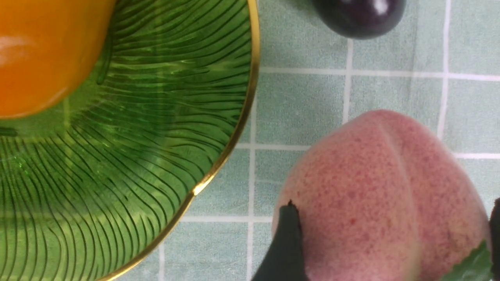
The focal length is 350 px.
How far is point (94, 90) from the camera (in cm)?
18.5
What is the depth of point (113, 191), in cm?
18.7
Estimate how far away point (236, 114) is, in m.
0.153
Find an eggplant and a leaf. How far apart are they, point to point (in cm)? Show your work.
Eggplant: at (360, 18), depth ≈ 15.1 cm
Leaf: at (473, 269), depth ≈ 9.6 cm
Offset in the image plane ≈ 8.9 cm
Depth offset = 15.1 - 9.6 = 5.5 cm
Distance = √(offset in the image plane² + depth offset²) = √(8.9² + 5.5²) = 10.5 cm
